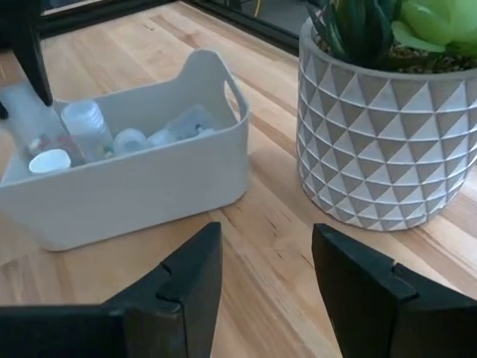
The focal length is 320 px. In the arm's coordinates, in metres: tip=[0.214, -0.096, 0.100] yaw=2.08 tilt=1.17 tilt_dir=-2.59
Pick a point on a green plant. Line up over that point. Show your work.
Green plant: at (459, 24)
Going straight down, the gripper lands at: (283, 351)
Offset right in the image ≈ 0.095 m
Offset up in the image ≈ 0.091 m
Image right, in the arm's axes = (cos(yaw), sin(yaw)) = (cos(2.08), sin(2.08)) = (-0.487, 0.873)
Image up, in the arm's axes = (-sin(yaw), cos(yaw)) = (-0.873, -0.487)
Move = offset right * image right + offset up * image up = 0.095 * (-0.487, 0.873) + 0.091 * (-0.873, -0.487) = (-0.126, 0.039) m
New position = tip + move = (0.214, -0.096) + (-0.126, 0.039) = (0.088, -0.057) m
Length of the move = sqrt((-0.126)^2 + 0.039^2) = 0.132 m
Lined up to begin with (within 0.02 m)? 0.132 >= 0.02, so no
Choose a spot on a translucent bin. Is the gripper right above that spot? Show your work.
Translucent bin: at (117, 173)
Going straight down, the gripper lands at: (283, 351)
Offset right in the image ≈ -0.095 m
Offset up in the image ≈ 0.085 m
Image right, in the arm's axes = (cos(yaw), sin(yaw)) = (cos(2.08), sin(2.08)) = (-0.487, 0.873)
Image up, in the arm's axes = (-sin(yaw), cos(yaw)) = (-0.873, -0.487)
Move = offset right * image right + offset up * image up = -0.095 * (-0.487, 0.873) + 0.085 * (-0.873, -0.487) = (-0.028, -0.124) m
New position = tip + move = (0.214, -0.096) + (-0.028, -0.124) = (0.186, -0.220) m
Length of the move = sqrt((-0.028)^2 + (-0.124)^2) = 0.127 m
Lined up (within 0.02 m)? 0.127 >= 0.02, so no
